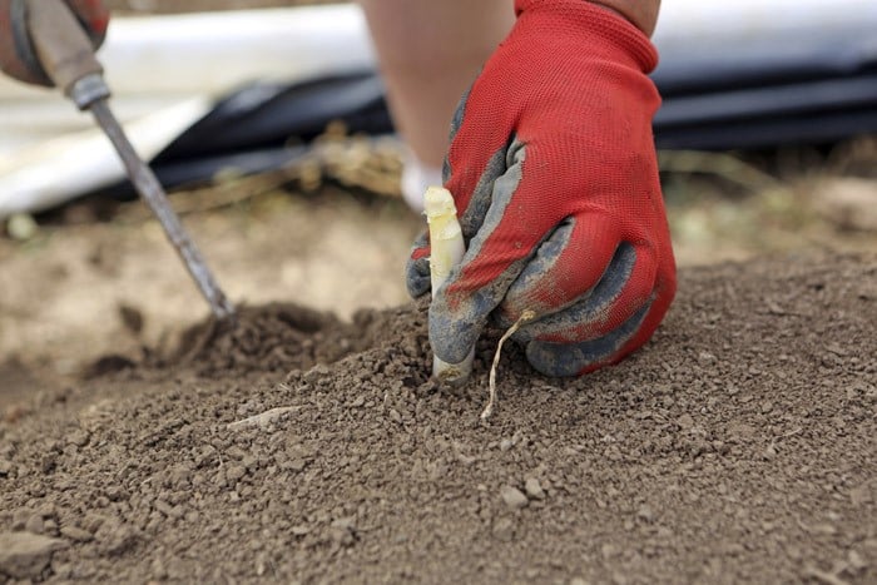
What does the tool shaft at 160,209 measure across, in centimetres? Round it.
1
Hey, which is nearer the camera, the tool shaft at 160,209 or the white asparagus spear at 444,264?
white asparagus spear
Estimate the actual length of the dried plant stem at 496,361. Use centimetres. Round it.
6
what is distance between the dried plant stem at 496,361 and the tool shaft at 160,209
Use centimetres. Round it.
25
